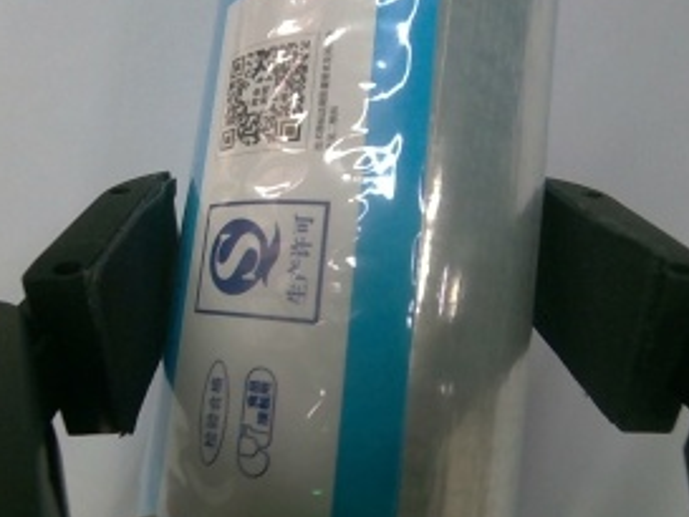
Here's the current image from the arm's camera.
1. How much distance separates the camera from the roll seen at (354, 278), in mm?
67 mm.
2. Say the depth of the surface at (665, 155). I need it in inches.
5.4 in.
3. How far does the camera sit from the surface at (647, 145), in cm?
13.8 cm.
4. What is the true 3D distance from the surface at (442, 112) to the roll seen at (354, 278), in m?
0.023 m.
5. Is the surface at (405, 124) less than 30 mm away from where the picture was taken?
No.
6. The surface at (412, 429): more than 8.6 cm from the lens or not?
No.
